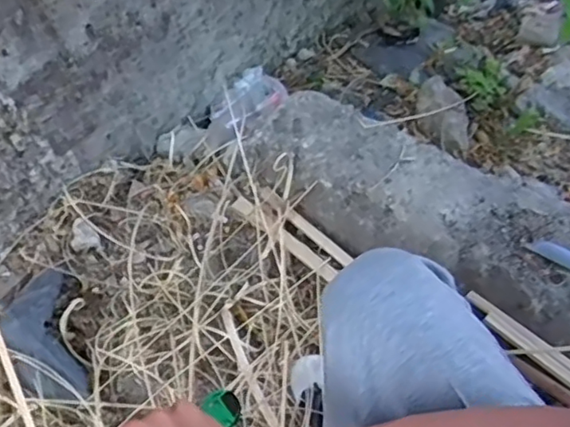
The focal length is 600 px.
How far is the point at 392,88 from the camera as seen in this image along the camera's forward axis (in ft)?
4.451

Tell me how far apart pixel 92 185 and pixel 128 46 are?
229 millimetres

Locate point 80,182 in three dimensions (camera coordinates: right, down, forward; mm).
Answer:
(-330, -49, 989)

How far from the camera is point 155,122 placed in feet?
3.576

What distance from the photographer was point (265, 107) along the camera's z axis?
1.201 meters

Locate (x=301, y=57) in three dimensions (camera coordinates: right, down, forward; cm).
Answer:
(4.0, -36.9, 143.7)

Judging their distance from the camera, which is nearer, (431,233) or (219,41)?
(431,233)

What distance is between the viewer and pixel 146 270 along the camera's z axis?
3.045ft

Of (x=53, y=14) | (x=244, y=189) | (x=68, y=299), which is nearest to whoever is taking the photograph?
(x=53, y=14)

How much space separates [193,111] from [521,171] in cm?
66.2

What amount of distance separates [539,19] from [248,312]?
1.287 meters

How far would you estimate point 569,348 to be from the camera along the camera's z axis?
81.3 cm

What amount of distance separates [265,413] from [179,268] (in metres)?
0.252

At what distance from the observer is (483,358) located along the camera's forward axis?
468 mm

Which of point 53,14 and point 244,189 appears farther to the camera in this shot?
point 244,189

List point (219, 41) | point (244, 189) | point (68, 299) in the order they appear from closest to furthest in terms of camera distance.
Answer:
point (68, 299) → point (244, 189) → point (219, 41)

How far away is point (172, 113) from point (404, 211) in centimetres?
47.4

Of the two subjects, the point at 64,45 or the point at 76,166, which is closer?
the point at 64,45

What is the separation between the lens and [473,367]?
0.463 metres

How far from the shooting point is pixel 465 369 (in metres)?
0.460

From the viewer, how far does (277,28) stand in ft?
4.315

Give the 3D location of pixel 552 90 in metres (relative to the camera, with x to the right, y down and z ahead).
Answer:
(0.630, -0.289, 1.400)

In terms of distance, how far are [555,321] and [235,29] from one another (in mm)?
780
